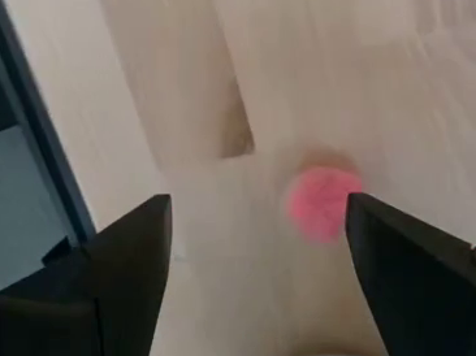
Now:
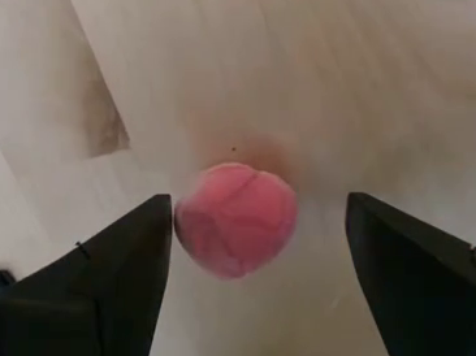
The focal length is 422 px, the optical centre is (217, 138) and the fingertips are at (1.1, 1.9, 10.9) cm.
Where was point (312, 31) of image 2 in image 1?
[393, 81]
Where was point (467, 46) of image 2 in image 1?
out of view
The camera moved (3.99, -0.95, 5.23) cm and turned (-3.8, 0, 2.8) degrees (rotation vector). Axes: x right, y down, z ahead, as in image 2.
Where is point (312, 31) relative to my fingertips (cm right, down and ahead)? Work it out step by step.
Match in image 1: (393, 81)
Lens distortion: small
With the camera's turn undone = (393, 81) rotated by (3.8, 0, -2.8) degrees = (391, 44)
Disparity in x = 391 − 312 = 79 px
Pixels from centre = 391 − 217 = 174 px
Depth = (focal length × move right − pixels from centre × move ahead) ÷ disparity = (422 × 3.99 − 174 × 5.23) ÷ 79 = (1683.78 − 910.02) ÷ 79 = 773.76 ÷ 79 = 9.8 cm
Right of the camera = (x − centre x) × depth ÷ focal length = (312 − 217) × 9.8 ÷ 422 = 2.2 cm
Down from the camera = (y − centre y) × depth ÷ focal length = (31 − 138) × 9.8 ÷ 422 = -2.5 cm
Offset = (right, down, depth) − fingertips = (2.2, -2.5, 9.8) − (1.1, 1.9, 10.9) = (1.1, -4.4, -1.1) cm
Between the fingers? no
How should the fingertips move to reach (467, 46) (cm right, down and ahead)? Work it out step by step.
Match in image 1: out of view, so can't triangulate
Depth ≈ 9.0 cm
Right of the camera = (x − centre x) × depth ÷ focal length = (467 − 217) × 9.0 ÷ 422 = 5.3 cm
Down from the camera = (y − centre y) × depth ÷ focal length = (46 − 138) × 9.0 ÷ 422 = -2.0 cm
Offset = (right, down, depth) − fingertips = (5.3, -2.0, 9.0) − (1.1, 1.9, 10.9) = (4.2, -3.9, -1.9) cm
Between the fingers? no
